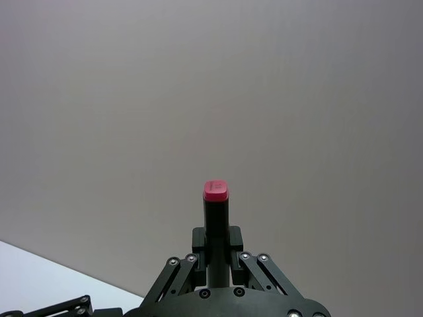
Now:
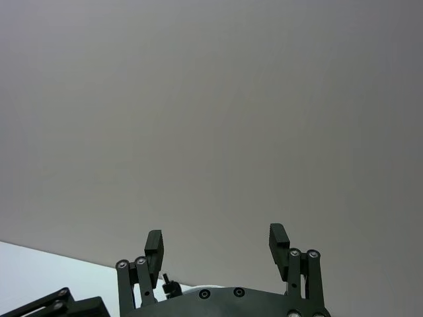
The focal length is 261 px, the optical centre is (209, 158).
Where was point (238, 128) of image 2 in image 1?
[248, 167]
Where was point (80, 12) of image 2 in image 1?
[122, 38]
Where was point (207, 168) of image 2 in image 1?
hidden
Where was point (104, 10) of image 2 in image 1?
[144, 40]
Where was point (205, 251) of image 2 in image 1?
hidden
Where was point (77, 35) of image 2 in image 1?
[114, 57]
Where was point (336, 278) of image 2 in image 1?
out of view
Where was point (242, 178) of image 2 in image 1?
[244, 213]
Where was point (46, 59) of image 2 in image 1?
[79, 71]
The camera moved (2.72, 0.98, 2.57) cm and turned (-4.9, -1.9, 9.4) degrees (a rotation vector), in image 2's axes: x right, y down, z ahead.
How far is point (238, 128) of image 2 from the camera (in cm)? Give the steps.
Same point in image 1: (248, 167)
Lens distortion: small
Without the rotation = (248, 167) rotated by (4.9, 1.9, -9.4) degrees = (256, 137)
Shift in x = 256 - 238 = 18 px
Pixels from centre = 256 - 209 = 47 px
Depth = (focal length * move right - pixels from centre * move ahead) / shift = (261 * 2.72 - 47 * 2.57) / 18 = (709.92 - 120.79) / 18 = 589.13 / 18 = 32.7 cm
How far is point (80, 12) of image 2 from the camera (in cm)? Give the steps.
Same point in image 1: (122, 38)
Lens distortion: small
Without the rotation = (122, 38) rotated by (4.9, 1.9, -9.4) degrees = (107, 27)
Shift in x = 107 - 80 = 27 px
Pixels from centre = 107 - 209 = -102 px
Depth = (focal length * move right - pixels from centre * move ahead) / shift = (261 * 2.72 - (-102) * 2.57) / 27 = (709.92 - (-262.14)) / 27 = 972.06 / 27 = 36.0 cm
